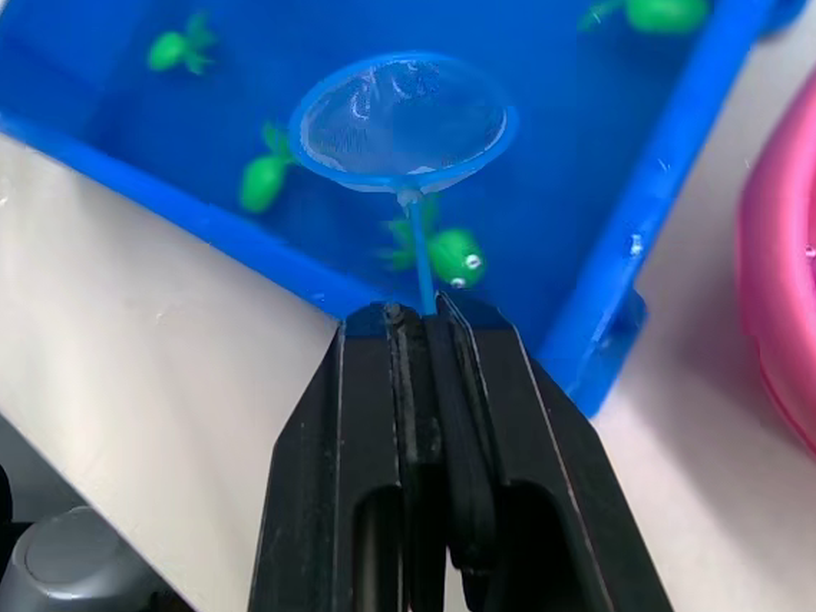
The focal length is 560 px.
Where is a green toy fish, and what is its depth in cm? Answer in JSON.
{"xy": [174, 48], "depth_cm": 26.5}
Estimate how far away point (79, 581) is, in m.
0.365
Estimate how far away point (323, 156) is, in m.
0.186
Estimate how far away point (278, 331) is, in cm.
24.0
